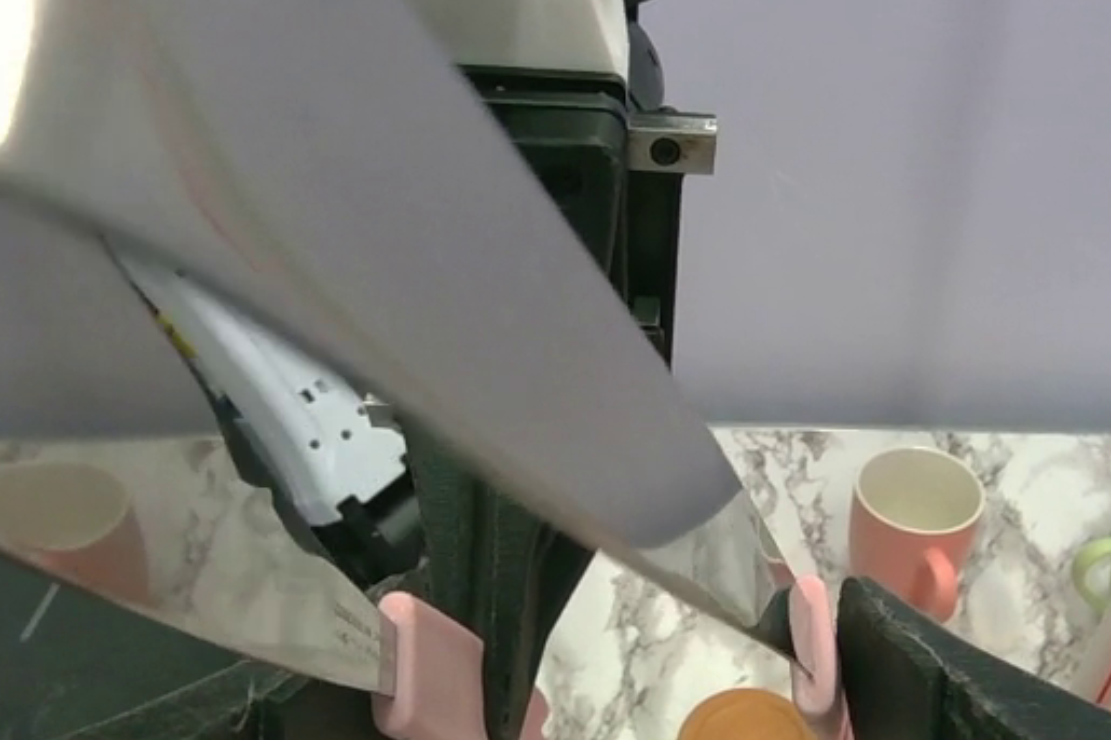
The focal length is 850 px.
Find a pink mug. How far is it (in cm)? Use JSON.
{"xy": [915, 501], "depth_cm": 59.2}
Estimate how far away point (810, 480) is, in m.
0.706
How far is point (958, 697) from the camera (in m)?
0.088
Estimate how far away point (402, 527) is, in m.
0.493
